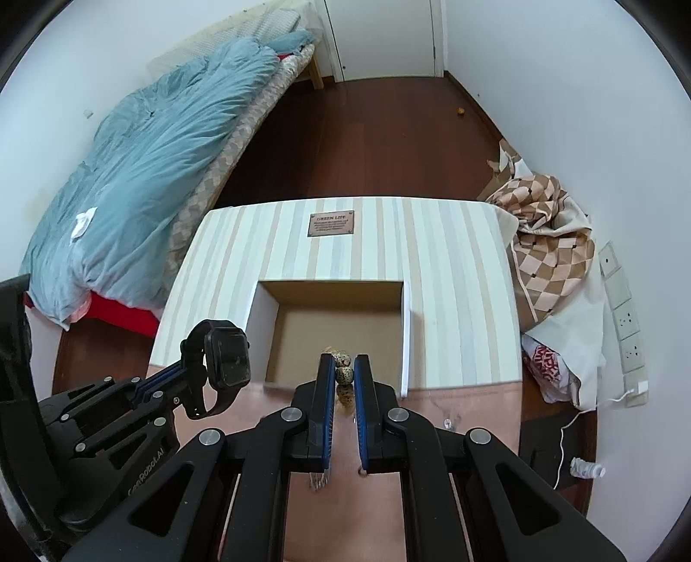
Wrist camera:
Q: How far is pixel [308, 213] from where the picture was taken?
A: 17 inches
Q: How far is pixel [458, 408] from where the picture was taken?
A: 11 inches
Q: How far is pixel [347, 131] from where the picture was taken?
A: 51 inches
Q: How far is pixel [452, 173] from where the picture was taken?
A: 41 inches
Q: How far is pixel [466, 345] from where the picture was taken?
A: 12 inches
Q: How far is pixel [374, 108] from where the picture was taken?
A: 55 inches
